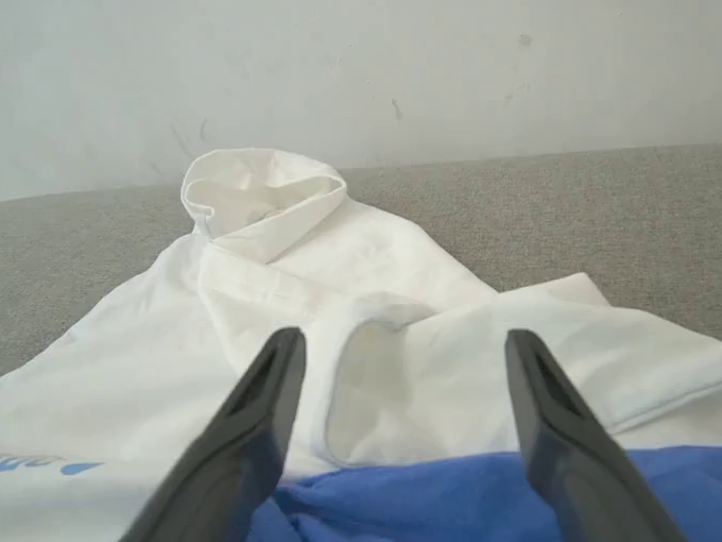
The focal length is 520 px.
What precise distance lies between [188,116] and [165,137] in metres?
0.051

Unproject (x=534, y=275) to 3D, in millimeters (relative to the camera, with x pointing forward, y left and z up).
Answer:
(244, -82, -2)

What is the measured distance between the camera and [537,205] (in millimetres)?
294

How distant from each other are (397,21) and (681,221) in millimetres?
296

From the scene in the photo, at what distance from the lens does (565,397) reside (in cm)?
8.5

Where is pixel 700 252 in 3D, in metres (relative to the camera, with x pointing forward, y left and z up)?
(0.231, -0.157, 0.009)

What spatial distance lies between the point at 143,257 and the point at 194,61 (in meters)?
0.268

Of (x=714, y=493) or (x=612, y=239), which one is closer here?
(x=714, y=493)

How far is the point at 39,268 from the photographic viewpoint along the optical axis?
385 mm

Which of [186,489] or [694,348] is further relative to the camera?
[694,348]

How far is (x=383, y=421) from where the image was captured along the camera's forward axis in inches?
7.07

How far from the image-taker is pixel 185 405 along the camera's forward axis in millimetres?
216

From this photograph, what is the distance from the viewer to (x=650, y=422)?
0.157m

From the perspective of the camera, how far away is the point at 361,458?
16.7cm

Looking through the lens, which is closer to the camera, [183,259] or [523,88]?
[183,259]

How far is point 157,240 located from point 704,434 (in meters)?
0.338

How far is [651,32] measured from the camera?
1.248 ft

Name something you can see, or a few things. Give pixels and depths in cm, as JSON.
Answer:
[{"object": "pale wall", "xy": [410, 1], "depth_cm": 42.8}]
